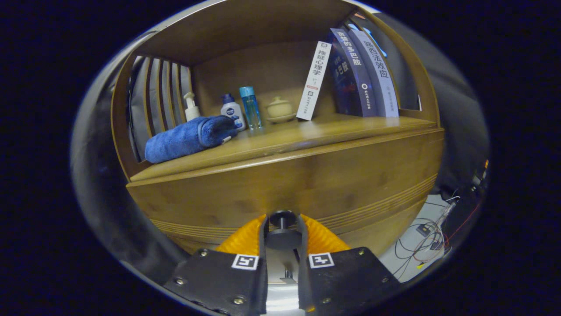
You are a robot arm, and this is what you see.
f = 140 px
the small lidded ceramic jar at 279,109 camera range - 34.0 centimetres.
the rolled blue towel at 188,138 range from camera - 18.3 centimetres.
farther one between the surface at 212,109 and the white pump bottle at 191,107 - The surface at 212,109.
closer one (the surface at 300,133, the surface at 186,116) - The surface at 300,133.
Euclidean distance the blue cap at 227,98 to the white pump bottle at 191,107 - 11.7 centimetres.
viewer distance to the blue cap at 227,98 - 35.9 centimetres.
